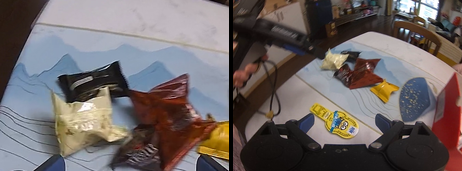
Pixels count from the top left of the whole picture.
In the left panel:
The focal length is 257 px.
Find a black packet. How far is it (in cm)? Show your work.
Pixel: (95, 83)
Opposite edges: (63, 93), (125, 78)
Span in pixels = √((125 − 63)² + (93 − 78)²) = 64 px
Actual span ≈ 7.8 cm
Distance from the camera = focal length × actual span ÷ span in pixels = 257 × 7.8 ÷ 64 = 31.3 cm
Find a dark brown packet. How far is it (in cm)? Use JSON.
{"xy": [139, 153], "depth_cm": 25.4}
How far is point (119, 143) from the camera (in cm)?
28.8
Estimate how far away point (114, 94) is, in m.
0.302
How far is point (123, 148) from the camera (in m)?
0.262
